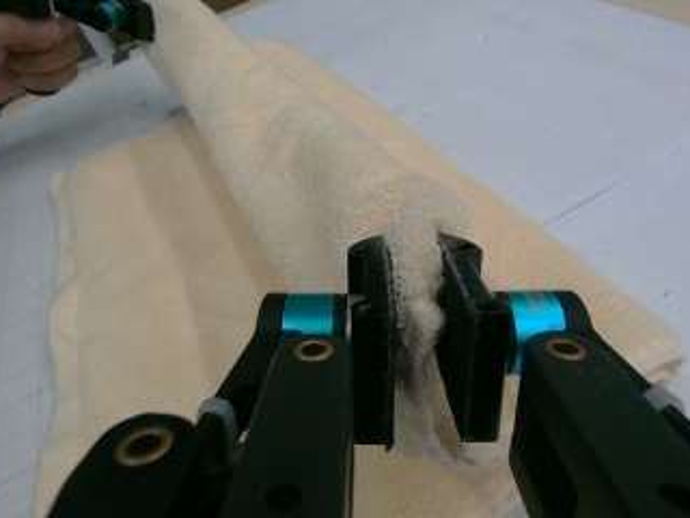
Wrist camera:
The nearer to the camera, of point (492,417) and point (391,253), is point (492,417).
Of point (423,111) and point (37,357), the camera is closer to point (37,357).
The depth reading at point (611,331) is 18 centimeters.
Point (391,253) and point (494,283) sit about 12 centimeters from each other.
